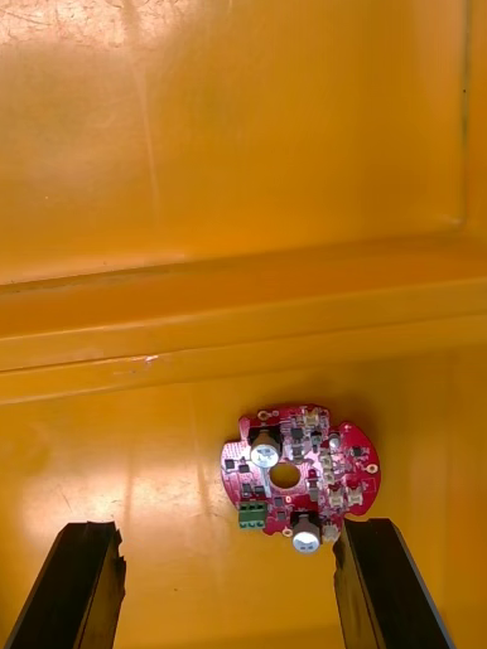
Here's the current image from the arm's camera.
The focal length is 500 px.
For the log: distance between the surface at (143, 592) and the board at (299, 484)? 0.135m.
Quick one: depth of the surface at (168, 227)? 0.245m.
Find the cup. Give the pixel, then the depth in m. Cup not found.
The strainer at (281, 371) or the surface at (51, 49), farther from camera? Can't see any strainer.
